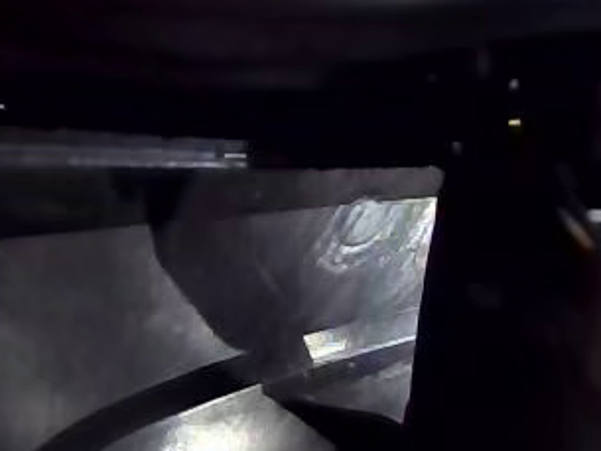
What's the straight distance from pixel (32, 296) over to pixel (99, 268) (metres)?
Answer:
Around 0.010 m.
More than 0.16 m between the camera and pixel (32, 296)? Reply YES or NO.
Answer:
NO.
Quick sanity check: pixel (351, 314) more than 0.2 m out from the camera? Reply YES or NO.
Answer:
NO.
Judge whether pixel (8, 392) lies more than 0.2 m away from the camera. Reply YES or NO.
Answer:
NO.
